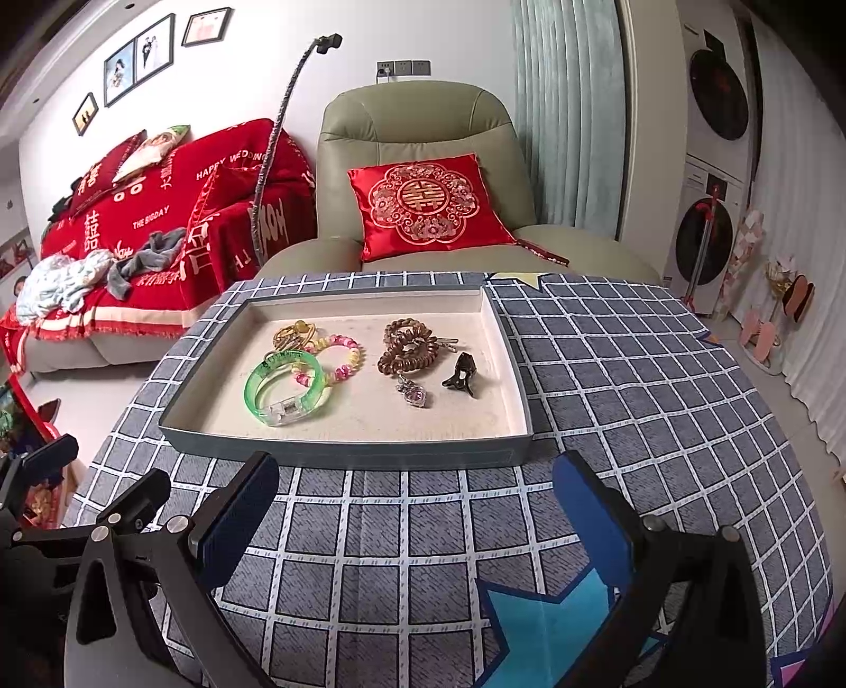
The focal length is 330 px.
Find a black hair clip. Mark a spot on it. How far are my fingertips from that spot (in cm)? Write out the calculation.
Where the fingertips would meet: pixel (417, 450), depth ~ 12.9 cm
Black hair clip: pixel (461, 376), depth ~ 27.1 cm
Forward = object depth - fingertip depth = 27.1 - 12.9 = 14.2 cm
Right of the fingertips ~ 3.9 cm
Down from the fingertips ~ -2.4 cm
Distance = sqrt(forward**2 + right**2 + down**2) = sqrt(14.2**2 + 3.9**2 + (-2.4)**2) = 14.9 cm
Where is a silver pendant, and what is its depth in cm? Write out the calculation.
Position in the image: (415, 396)
Opposite edges: (397, 385), (426, 401)
Span in the image = sqrt((426 - 397)**2 + (401 - 385)**2) = 33 px
True span ~ 2.8 cm
Distance from the camera = focal length * true span / span in the image = 330 * 2.8 / 33 = 28.0 cm
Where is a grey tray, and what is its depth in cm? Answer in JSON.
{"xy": [344, 455], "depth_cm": 20.1}
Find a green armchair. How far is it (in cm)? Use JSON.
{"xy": [413, 122], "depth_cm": 91.4}
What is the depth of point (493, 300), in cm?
39.5
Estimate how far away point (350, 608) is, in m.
0.140
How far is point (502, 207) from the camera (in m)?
0.988
